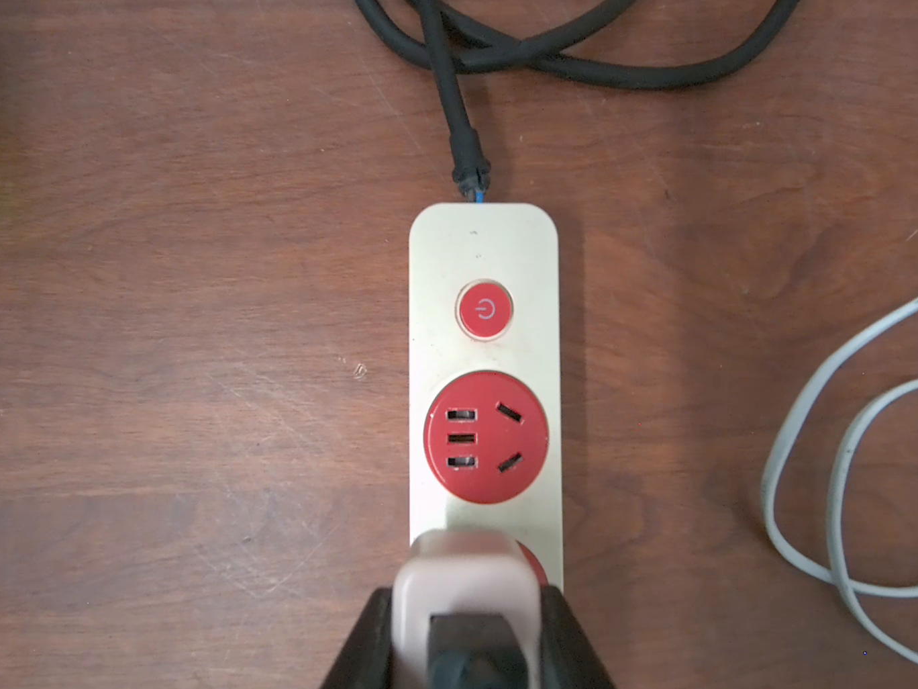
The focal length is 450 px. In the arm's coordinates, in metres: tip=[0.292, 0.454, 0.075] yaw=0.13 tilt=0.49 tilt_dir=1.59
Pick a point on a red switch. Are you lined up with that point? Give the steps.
Red switch: pixel (484, 307)
Where the gripper would land: (473, 617)
Offset right in the picture ≈ 0.005 m
Offset up in the picture ≈ 0.066 m
Picture right, in the arm's axes = (cos(yaw), sin(yaw)) = (cos(0.13), sin(0.13)) = (0.992, 0.130)
Picture up, in the arm's axes = (-sin(yaw), cos(yaw)) = (-0.130, 0.992)
Move = offset right · picture right + offset up · picture up = 0.005 · (0.992, 0.130) + 0.066 · (-0.130, 0.992) = (-0.004, 0.066) m
New position = tip + move = (0.292, 0.454) + (-0.004, 0.066) = (0.288, 0.520) m
Distance to move = √((-0.004)² + 0.066²) = 0.066 m
Lined up (within 0.02 m)? 0.066 ≥ 0.02, so no
